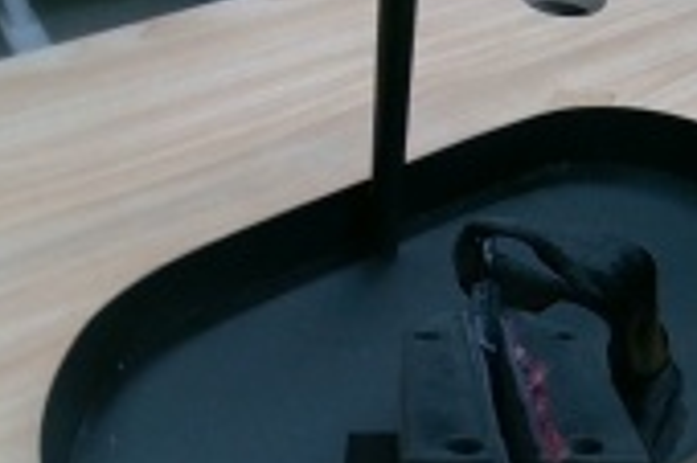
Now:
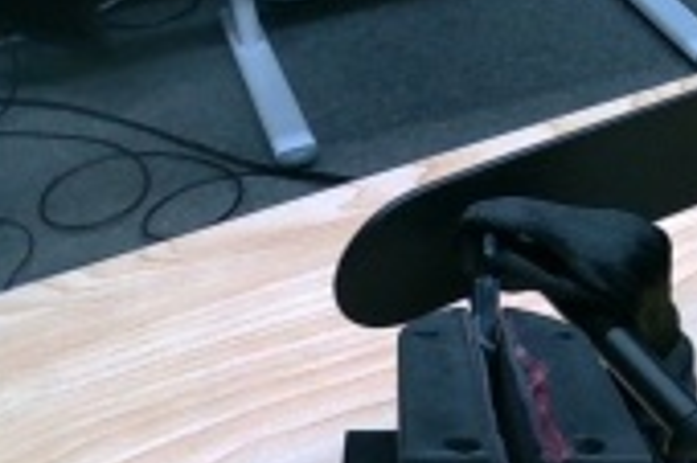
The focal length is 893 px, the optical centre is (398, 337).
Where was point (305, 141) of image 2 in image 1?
hidden
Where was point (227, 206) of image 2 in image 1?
hidden
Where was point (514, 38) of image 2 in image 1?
hidden
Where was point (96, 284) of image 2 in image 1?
out of view
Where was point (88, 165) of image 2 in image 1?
out of view
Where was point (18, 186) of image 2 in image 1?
out of view
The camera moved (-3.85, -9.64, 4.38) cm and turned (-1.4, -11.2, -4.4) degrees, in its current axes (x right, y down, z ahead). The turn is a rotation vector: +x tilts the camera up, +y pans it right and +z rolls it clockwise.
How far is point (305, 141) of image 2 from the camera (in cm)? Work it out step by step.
In image 1: hidden, so can't triangulate
Estimated depth: about 141.0 cm
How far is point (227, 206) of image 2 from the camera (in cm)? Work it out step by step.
In image 1: hidden, so can't triangulate
Estimated depth: about 137.1 cm
